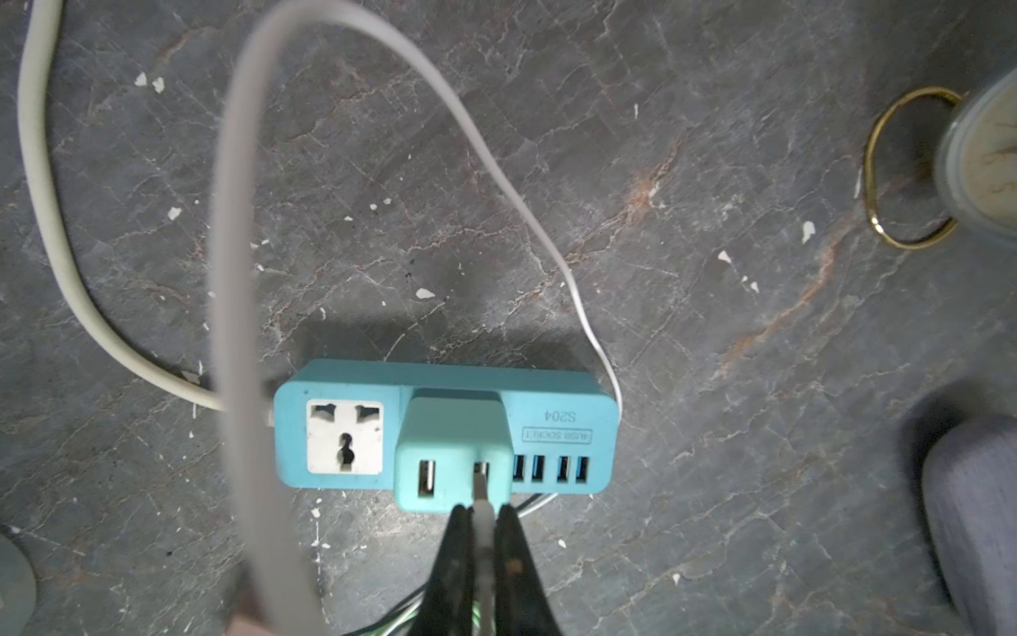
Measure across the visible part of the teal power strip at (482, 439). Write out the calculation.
Actual span ≈ 15.7 cm
Edge pixels: (275, 431), (615, 445)
Span in pixels = sqrt((615 - 275)^2 + (445 - 431)^2) = 340 px
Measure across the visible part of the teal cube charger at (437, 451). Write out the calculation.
Actual span ≈ 3.9 cm
Edge pixels: (395, 450), (513, 453)
Span in pixels = sqrt((513 - 395)^2 + (453 - 450)^2) = 118 px
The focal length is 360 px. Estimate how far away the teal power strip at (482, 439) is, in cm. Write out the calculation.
Depth = focal length * actual span / span in pixels = 360 * 15.7 / 340 = 16.6 cm
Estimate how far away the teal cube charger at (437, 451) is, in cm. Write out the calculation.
Depth = focal length * actual span / span in pixels = 360 * 3.9 / 118 = 11.9 cm
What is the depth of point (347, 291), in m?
0.181
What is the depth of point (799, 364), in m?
0.207
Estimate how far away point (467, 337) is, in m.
0.190
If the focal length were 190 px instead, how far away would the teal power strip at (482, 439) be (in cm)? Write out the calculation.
Depth = focal length * actual span / span in pixels = 190 * 15.7 / 340 = 8.8 cm
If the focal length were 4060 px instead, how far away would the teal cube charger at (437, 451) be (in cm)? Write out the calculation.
Depth = focal length * actual span / span in pixels = 4060 * 3.9 / 118 = 134.2 cm
